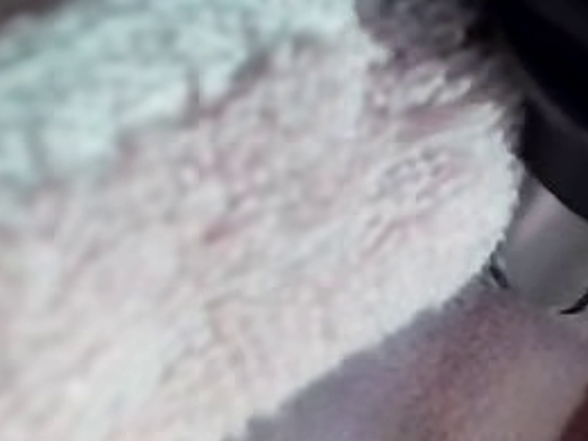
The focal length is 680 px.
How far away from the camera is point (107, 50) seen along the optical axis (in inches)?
2.47

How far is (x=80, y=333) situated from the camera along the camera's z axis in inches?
2.79

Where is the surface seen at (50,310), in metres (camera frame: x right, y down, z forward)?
(-0.022, 0.008, 0.068)

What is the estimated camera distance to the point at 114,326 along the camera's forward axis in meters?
0.073

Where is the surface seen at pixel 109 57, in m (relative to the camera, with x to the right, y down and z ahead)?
(-0.016, -0.015, 0.063)

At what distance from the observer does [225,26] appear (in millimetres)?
65

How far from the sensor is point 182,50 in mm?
64

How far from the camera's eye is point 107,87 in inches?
2.47

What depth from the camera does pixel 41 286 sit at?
6.6cm

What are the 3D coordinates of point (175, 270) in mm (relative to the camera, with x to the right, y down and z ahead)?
(-12, 5, 73)

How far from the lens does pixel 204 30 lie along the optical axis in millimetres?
65

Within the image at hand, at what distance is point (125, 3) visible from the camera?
64 mm
